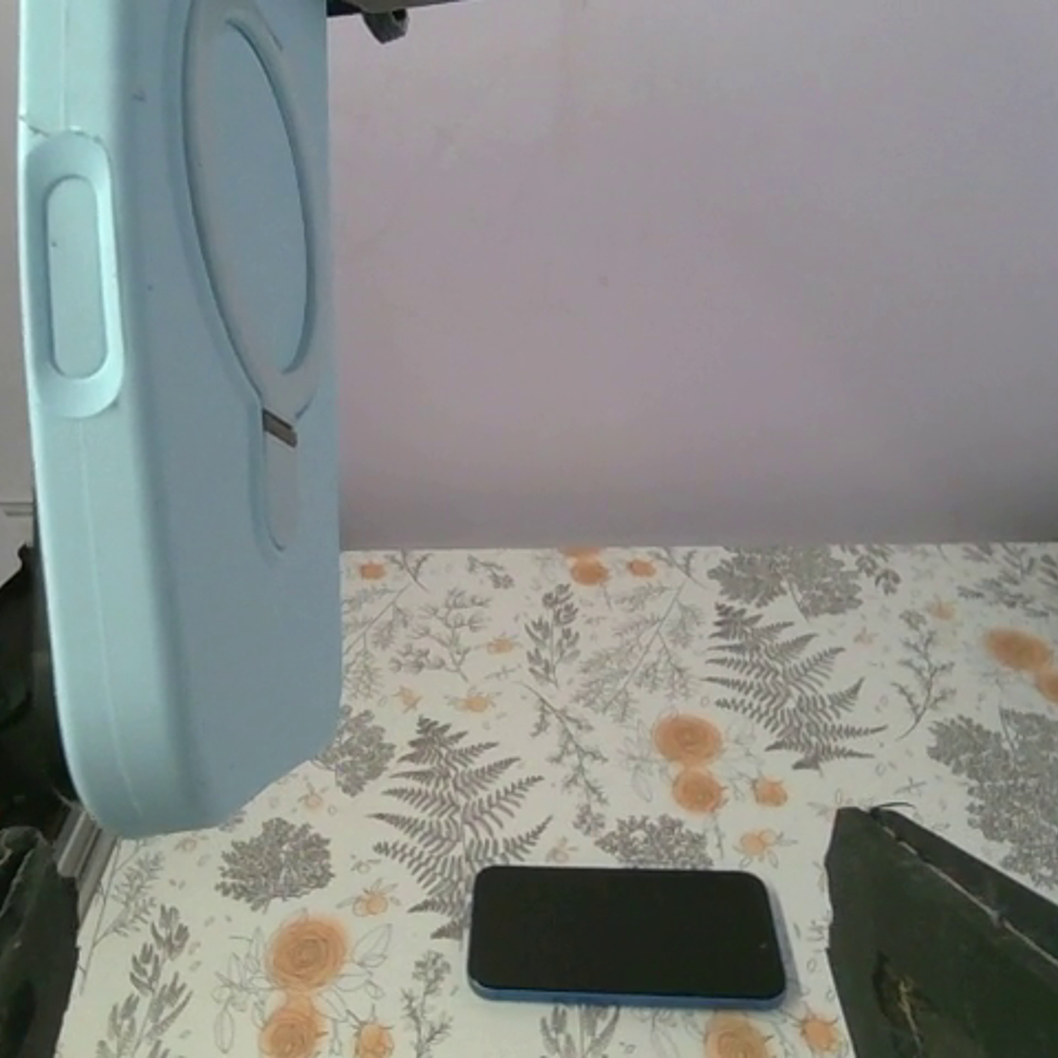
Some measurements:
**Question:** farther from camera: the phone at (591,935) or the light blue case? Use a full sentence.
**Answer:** Depth comparison of the phone at (591,935) and the light blue case: the farther is the phone.

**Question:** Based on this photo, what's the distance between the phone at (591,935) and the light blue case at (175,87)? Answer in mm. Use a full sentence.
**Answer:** A string stretched from the phone at (591,935) to the light blue case at (175,87) would measure 445 millimetres.

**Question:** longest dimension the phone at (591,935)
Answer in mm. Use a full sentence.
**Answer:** In the real world, the longest dimension of the phone at (591,935) is about 148 millimetres.

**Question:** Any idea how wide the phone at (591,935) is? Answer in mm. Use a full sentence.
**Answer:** To fit around the phone at (591,935), the fingers should spread 66 millimetres.

